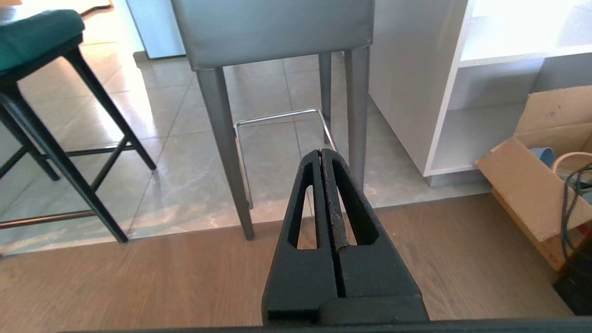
viewer distance to the spot at pixel (497, 307):
71.3 centimeters
depth diff the spot at pixel (114, 73) - the spot at pixel (224, 315):
137.9 centimeters
depth separation the spot at pixel (345, 48) to the spot at pixel (175, 42):
156.7 centimeters
